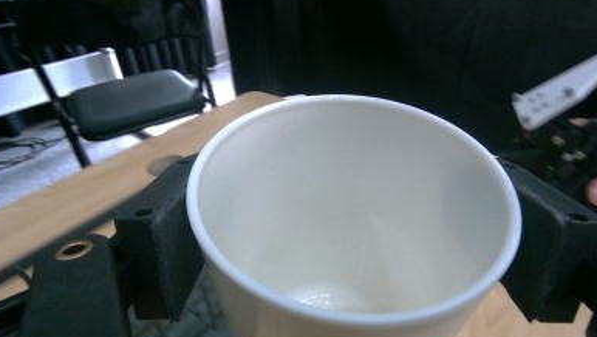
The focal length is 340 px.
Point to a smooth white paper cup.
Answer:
(353, 224)

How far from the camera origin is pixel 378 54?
129.0 centimetres

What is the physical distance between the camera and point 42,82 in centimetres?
85.9

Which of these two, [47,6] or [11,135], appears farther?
[11,135]

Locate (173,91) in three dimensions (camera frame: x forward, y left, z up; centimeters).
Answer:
(108.6, 39.9, 24.6)

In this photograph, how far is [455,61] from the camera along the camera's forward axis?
3.608ft

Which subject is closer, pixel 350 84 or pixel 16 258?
pixel 16 258

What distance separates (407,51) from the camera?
3.951ft

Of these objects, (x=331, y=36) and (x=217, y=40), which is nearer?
(x=331, y=36)

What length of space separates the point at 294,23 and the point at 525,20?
859mm

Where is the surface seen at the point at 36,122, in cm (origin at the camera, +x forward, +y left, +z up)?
(183.2, 140.6, 24.6)

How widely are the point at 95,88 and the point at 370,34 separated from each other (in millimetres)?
1001

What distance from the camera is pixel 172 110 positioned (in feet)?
3.356

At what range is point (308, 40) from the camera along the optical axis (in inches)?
58.35

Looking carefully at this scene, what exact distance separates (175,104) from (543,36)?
107.2 cm

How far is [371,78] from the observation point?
1353 mm

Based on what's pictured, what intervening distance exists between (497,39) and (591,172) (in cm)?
91.6

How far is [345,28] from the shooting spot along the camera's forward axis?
133.3cm
